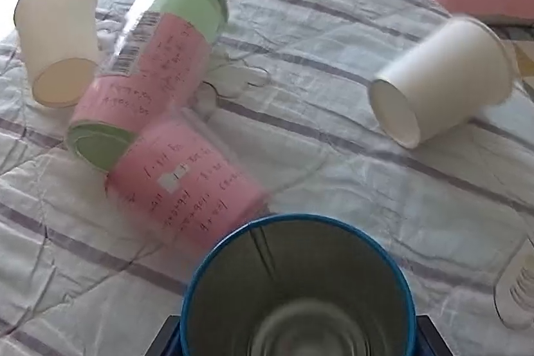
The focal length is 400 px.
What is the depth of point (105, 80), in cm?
18.9
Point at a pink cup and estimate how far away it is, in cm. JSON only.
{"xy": [174, 181], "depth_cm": 17.9}
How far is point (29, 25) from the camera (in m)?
0.213
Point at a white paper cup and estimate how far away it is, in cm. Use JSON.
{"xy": [459, 70], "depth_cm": 22.7}
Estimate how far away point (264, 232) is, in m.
0.125
